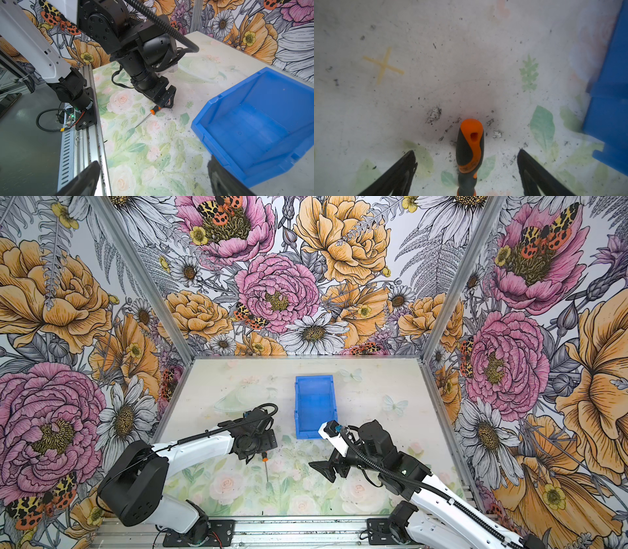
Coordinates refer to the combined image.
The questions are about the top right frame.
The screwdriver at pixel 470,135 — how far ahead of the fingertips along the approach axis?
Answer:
0.7 cm
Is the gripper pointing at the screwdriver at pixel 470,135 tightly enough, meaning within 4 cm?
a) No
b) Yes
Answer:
b) Yes
